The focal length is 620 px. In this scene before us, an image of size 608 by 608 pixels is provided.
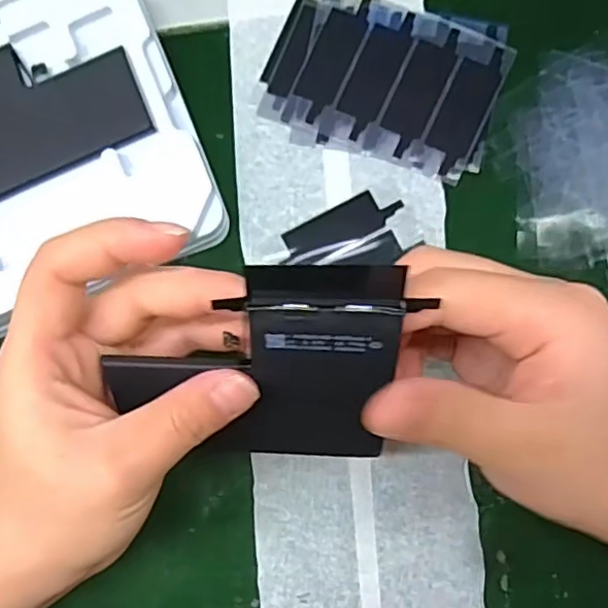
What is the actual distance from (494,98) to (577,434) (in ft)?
0.573

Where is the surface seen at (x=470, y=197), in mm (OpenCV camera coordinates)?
(70, -42, 289)

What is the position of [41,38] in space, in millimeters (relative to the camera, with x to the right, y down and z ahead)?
(-121, -117, 301)

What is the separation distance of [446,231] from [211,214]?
10.2 cm

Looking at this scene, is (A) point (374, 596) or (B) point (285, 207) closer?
(A) point (374, 596)

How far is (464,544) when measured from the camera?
0.249m

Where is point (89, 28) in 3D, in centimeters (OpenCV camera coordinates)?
(-9.9, -12.0, 30.0)

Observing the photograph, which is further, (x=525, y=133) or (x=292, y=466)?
(x=525, y=133)

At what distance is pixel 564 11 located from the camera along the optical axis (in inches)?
12.18

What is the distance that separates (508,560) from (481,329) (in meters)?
0.120

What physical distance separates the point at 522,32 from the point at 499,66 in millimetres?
19

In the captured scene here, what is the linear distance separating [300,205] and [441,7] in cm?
10.7

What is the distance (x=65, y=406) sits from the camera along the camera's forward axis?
0.176 m

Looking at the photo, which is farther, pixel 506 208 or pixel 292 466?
pixel 506 208

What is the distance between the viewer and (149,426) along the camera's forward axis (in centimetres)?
17.7

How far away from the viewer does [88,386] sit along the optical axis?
0.190m

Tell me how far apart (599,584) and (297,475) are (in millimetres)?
128

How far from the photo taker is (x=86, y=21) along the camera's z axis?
0.300 metres

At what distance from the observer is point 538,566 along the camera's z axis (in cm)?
24.6

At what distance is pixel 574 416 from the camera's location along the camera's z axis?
175mm

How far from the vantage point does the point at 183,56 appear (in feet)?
1.024
